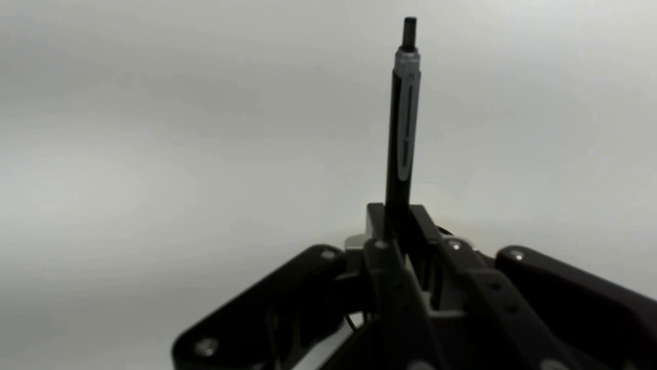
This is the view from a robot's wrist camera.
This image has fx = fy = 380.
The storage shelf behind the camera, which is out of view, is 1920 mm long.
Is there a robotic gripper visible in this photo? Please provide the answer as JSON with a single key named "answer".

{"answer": "yes"}

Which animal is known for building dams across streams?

The beaver

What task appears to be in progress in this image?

Gripping a pen

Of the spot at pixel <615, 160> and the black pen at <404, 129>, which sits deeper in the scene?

The spot at pixel <615, 160>.

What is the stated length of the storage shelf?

1920 mm

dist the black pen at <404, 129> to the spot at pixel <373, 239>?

43 mm.

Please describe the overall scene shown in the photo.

A dark mechanical gripper with jointed arms extends from the lower edge of the view and holds a slim black pen with a silver-grey clip upright between its jaws. The background is a plain, pale grey surface with soft variations in light.

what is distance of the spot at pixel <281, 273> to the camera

111 mm.

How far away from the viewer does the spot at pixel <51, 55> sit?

368 mm.

